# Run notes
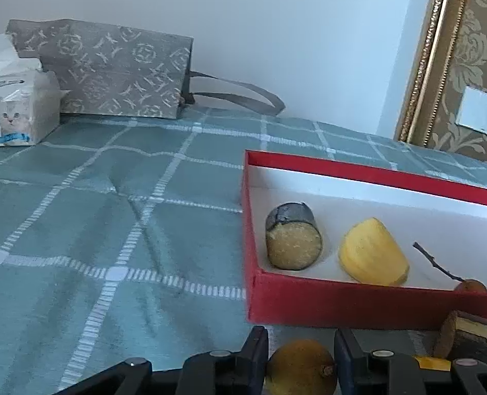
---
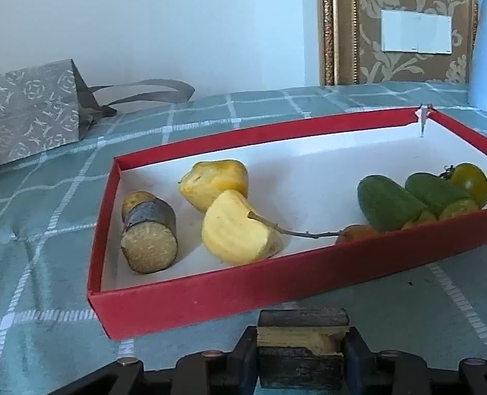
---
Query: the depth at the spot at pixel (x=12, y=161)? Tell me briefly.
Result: The spot at pixel (x=12, y=161) sits about 494 mm away.
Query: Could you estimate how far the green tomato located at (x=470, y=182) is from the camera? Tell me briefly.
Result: The camera is 241 mm from the green tomato located at (x=470, y=182).
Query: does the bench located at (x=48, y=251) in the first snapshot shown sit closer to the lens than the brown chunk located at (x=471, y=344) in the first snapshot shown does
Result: no
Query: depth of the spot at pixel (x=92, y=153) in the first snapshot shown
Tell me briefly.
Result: It's about 389 mm away.
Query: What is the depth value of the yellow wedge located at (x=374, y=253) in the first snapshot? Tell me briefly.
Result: It's 235 mm away.
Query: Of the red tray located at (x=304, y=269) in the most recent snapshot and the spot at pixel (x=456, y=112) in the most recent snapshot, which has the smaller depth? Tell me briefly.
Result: The red tray located at (x=304, y=269) in the most recent snapshot is nearer.
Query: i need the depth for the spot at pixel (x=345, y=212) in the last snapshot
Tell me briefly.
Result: The spot at pixel (x=345, y=212) in the last snapshot sits about 268 mm away.
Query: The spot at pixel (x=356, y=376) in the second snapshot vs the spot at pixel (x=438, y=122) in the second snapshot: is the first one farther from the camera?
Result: no
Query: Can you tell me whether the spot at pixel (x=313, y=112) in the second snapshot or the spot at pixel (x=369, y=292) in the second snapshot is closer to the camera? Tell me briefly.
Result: The spot at pixel (x=369, y=292) in the second snapshot sits closer.
